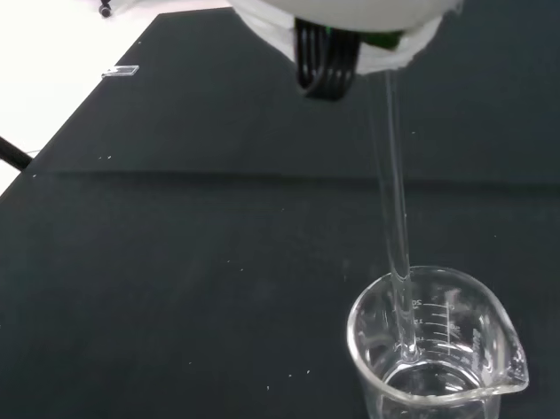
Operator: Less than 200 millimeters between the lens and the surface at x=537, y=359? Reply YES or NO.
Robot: NO
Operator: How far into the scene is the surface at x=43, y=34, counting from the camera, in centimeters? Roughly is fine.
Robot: about 260 centimeters
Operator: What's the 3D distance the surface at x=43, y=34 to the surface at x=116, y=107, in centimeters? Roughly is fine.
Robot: about 230 centimeters
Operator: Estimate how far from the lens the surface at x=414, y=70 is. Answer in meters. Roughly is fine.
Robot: about 0.54 meters
